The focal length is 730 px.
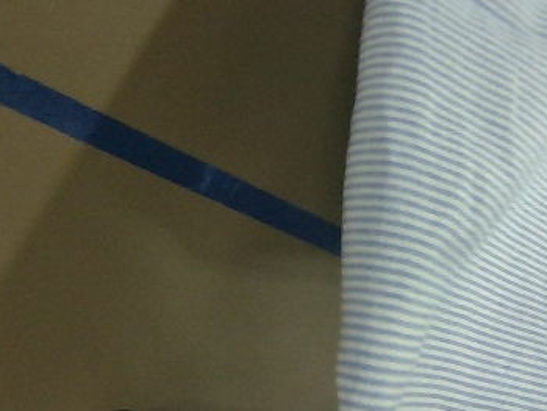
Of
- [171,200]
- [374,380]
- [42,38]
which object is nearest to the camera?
[374,380]

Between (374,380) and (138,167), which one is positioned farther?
(138,167)

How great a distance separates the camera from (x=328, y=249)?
0.839ft

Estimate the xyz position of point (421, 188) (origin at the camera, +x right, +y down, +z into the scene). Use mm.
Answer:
(41, -5, 199)

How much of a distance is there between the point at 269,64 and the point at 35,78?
2.79 inches

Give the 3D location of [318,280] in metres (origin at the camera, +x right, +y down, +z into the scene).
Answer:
(0.016, 0.026, 0.257)

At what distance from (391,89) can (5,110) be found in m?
0.106

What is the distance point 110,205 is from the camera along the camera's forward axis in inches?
8.69

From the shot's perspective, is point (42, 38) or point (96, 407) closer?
point (42, 38)

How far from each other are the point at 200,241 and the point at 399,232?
72mm

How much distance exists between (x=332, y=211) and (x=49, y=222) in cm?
9.4

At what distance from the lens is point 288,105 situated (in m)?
0.235

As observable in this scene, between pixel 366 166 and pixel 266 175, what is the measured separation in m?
0.053

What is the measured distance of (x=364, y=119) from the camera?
19.6 centimetres

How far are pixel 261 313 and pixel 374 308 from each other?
0.245ft

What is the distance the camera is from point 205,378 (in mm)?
251

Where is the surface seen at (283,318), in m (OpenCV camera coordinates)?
(0.004, 0.039, 0.256)

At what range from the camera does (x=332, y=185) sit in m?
0.250

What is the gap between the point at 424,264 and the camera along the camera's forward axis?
7.69 inches

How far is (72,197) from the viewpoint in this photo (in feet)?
0.707

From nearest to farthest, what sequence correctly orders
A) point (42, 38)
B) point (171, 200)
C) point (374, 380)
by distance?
1. point (374, 380)
2. point (42, 38)
3. point (171, 200)

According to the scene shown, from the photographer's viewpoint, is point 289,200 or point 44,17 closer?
point 44,17

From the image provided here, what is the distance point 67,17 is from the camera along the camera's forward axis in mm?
202
